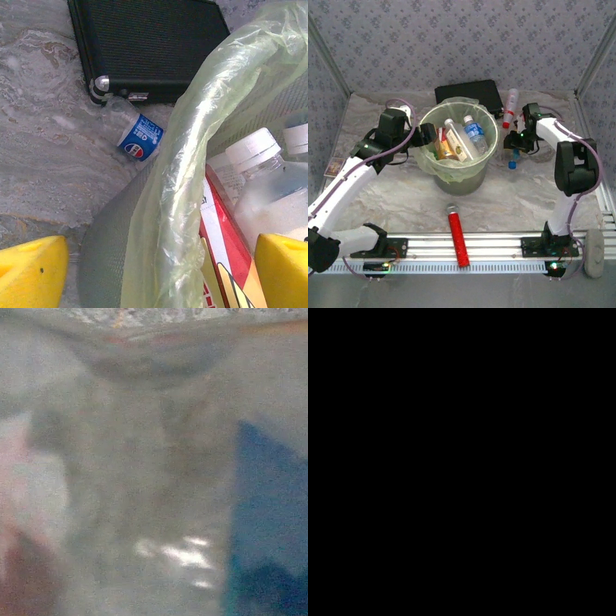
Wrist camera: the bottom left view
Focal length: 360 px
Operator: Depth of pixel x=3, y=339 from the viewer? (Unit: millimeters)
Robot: 140
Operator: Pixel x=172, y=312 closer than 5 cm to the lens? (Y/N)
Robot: N
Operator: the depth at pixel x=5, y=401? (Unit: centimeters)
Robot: 14.7
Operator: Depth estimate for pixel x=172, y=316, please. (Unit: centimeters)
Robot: 11.4
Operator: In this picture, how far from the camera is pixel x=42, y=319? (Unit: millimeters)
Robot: 132
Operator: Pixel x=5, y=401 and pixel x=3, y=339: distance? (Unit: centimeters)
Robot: 2.4
